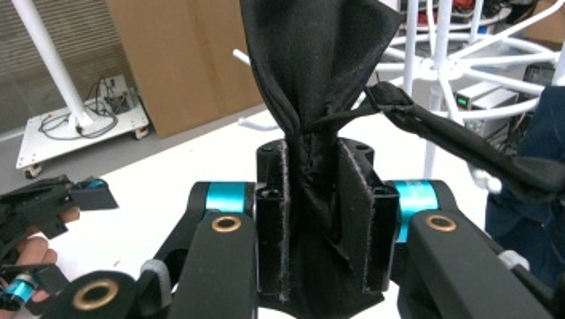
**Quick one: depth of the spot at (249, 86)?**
Approx. 2001mm.

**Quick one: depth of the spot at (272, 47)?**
Approx. 89mm.

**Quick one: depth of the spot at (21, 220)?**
Approx. 286mm.

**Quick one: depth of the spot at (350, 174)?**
Approx. 87mm.

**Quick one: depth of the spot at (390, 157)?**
Approx. 449mm.

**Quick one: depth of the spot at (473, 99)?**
Approx. 1509mm.

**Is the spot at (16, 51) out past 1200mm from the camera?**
Yes.

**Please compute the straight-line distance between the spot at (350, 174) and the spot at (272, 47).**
Approx. 38mm.

